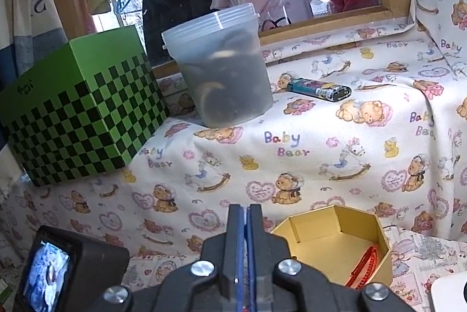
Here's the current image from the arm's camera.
The horizontal direction the plastic tub located at <216, 50> must move in the image to reach the lighter is right.
Since the plastic tub located at <216, 50> won't move, the gold box located at <330, 238> must go to the left in the image to meet it.
Toward the plastic tub located at <216, 50>, the gold box located at <330, 238> must move in the image in this vertical direction: up.
For the gold box located at <330, 238> versus the lighter in the camera frame, the vertical direction is down.
